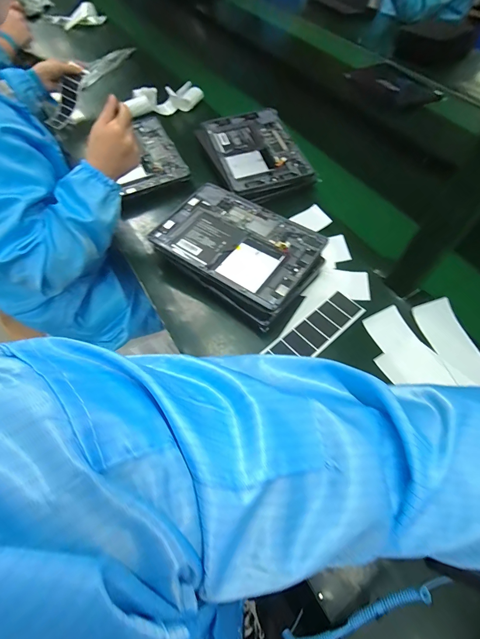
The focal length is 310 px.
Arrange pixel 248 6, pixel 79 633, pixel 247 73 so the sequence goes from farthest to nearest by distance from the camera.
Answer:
pixel 247 73 → pixel 248 6 → pixel 79 633

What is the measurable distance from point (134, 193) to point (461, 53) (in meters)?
1.295

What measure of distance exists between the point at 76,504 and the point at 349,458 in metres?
0.117

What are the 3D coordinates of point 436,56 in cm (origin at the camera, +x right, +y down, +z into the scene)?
(70.4, -94.4, 110.9)

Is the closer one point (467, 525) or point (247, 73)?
point (467, 525)

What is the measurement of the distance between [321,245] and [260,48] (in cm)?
180.7

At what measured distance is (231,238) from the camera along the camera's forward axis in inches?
20.21

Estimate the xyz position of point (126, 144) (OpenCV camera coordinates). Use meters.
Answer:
(-0.182, -0.281, 0.497)

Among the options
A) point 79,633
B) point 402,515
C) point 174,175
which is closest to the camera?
point 79,633

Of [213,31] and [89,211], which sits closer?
[89,211]

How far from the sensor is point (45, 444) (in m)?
0.095

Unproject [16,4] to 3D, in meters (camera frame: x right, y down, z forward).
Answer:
(-0.746, -1.054, 1.033)

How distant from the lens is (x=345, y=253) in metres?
0.555

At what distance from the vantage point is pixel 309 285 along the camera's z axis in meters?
0.522

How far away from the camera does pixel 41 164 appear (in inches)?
19.91

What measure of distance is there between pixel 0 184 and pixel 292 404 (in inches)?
21.05

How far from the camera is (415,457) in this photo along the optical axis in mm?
153

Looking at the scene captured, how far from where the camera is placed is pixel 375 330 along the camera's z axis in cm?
46.9

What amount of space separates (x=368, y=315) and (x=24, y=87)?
97.2 cm

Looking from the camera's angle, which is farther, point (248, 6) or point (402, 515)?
point (248, 6)

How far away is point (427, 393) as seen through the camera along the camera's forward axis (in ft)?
0.692

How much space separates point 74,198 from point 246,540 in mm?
533

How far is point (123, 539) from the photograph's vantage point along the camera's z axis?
0.321 feet
